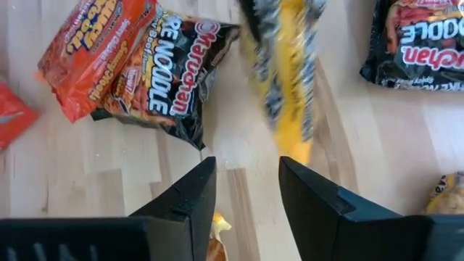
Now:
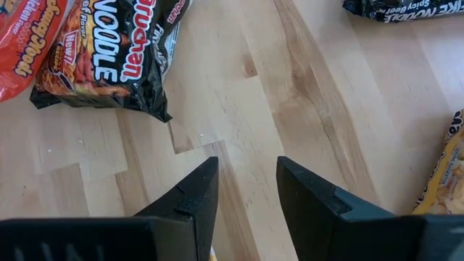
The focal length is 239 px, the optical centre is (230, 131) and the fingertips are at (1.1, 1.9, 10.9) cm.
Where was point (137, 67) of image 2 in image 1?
[184, 104]
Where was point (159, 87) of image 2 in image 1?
[199, 122]
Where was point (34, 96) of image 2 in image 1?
[94, 111]
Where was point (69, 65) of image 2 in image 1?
[128, 94]
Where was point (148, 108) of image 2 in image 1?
[187, 137]
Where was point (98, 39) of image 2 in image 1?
[155, 77]
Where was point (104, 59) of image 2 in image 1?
[158, 94]
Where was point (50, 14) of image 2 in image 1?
[121, 53]
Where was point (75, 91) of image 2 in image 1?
[129, 114]
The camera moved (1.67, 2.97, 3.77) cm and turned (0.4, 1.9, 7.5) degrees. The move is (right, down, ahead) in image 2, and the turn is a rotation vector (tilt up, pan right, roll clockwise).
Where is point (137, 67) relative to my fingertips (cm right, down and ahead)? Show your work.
In image 1: (184, 104)
Lens distortion: small
With the camera's turn undone = (184, 104) rotated by (-0.4, -1.9, -7.5) degrees = (173, 112)
Parallax in y = 112 − 67 = 45 px
Pixels from centre = 112 − 131 = -19 px
Depth = (focal length × move down − pixels from centre × move ahead) ÷ parallax = (239 × 2.97 − (-19) × 3.77) ÷ 45 = (709.83 − (-71.63)) ÷ 45 = 781.46 ÷ 45 = 17.4 cm
Right of the camera = (x − centre x) × depth ÷ focal length = (137 − 230) × 17.4 ÷ 239 = -6.8 cm
Down from the camera = (y − centre y) × depth ÷ focal length = (67 − 131) × 17.4 ÷ 239 = -4.7 cm
From the fingertips = (right, down, depth) − fingertips = (-6.8, -4.7, 17.4) − (1.1, 1.9, 10.9) = (-7.9, -6.6, 6.5) cm
Is that point where the fingertips would close? no
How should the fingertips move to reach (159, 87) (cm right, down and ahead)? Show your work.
In image 1: (199, 122)
Lens distortion: small
With the camera's turn undone = (199, 122) rotated by (-0.4, -1.9, -7.5) degrees = (190, 128)
Parallax in y = 128 − 87 = 41 px
Pixels from centre = 128 − 131 = -3 px
Depth = (focal length × move down − pixels from centre × move ahead) ÷ parallax = (239 × 2.97 − (-3) × 3.77) ÷ 41 = (709.83 − (-11.31)) ÷ 41 = 721.14 ÷ 41 = 17.6 cm
Right of the camera = (x − centre x) × depth ÷ focal length = (159 − 230) × 17.6 ÷ 239 = -5.2 cm
Down from the camera = (y − centre y) × depth ÷ focal length = (87 − 131) × 17.6 ÷ 239 = -3.2 cm
From the fingertips = (right, down, depth) − fingertips = (-5.2, -3.2, 17.6) − (1.1, 1.9, 10.9) = (-6.3, -5.1, 6.7) cm
Is that point where the fingertips would close? no
